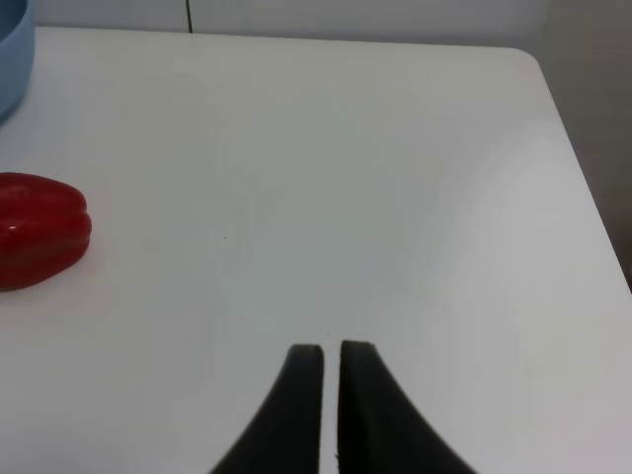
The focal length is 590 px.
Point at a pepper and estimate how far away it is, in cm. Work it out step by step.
Location: (44, 219)
Opposite edges: (45, 178), (45, 278)
Apparent span = 278 - 178 = 100 px
Actual span ≈ 7.0 cm
Distance = focal length * actual span / apparent span = 590 * 7.0 / 100 = 41.3 cm
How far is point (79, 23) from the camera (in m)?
0.65
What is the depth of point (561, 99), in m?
0.73
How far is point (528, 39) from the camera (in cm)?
65.9
